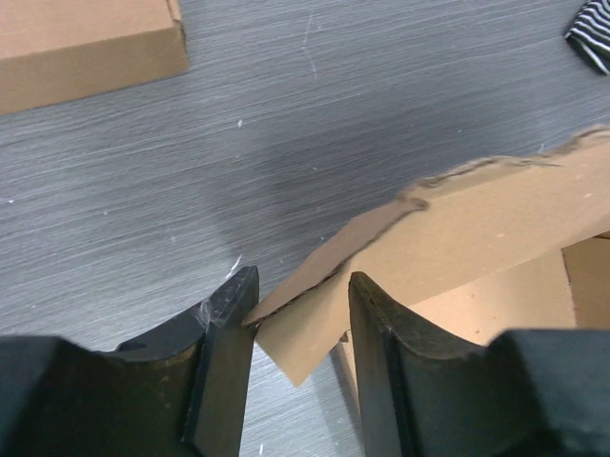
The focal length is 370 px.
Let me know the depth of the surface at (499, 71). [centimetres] 37.5 centimetres.
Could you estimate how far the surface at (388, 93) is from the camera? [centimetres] 34.7 centimetres.
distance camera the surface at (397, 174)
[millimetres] 356 millimetres.
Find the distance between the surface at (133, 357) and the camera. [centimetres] 6.1 centimetres.
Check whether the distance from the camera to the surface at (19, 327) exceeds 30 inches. No.
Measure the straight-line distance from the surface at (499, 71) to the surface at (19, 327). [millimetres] 490 millimetres.
